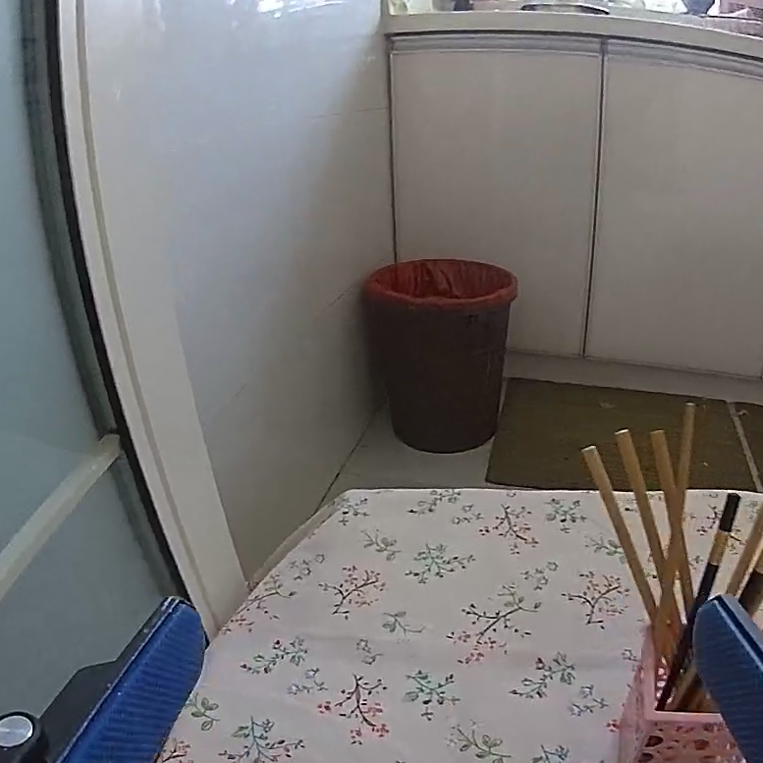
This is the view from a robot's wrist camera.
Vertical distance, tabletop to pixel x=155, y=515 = 12.2 centimeters
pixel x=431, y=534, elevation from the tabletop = 0.0 centimeters
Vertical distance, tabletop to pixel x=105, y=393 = 21.8 centimeters
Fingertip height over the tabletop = 27.5 centimeters
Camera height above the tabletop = 37.5 centimeters
